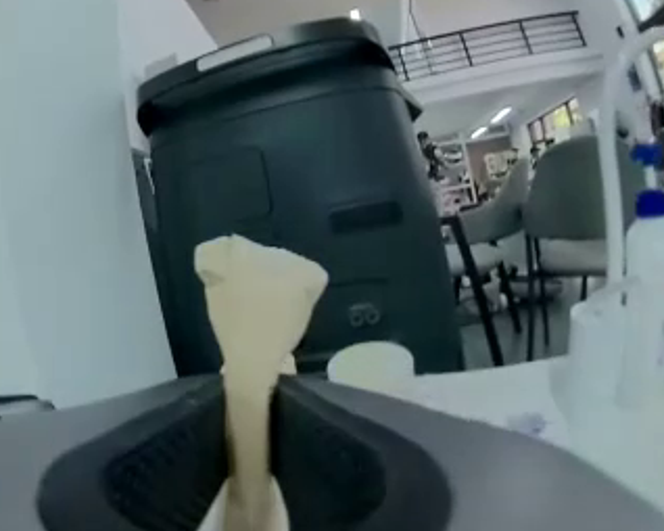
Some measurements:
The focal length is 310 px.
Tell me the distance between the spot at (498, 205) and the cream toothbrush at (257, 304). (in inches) 46.5 inches
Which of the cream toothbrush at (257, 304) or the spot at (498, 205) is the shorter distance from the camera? the cream toothbrush at (257, 304)
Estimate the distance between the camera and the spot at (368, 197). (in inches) 19.9 inches
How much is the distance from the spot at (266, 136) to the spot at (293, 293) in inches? 17.5 inches
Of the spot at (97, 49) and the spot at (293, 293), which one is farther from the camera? the spot at (97, 49)
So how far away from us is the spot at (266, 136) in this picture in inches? 19.2 inches
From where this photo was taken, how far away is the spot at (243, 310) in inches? 4.3 inches
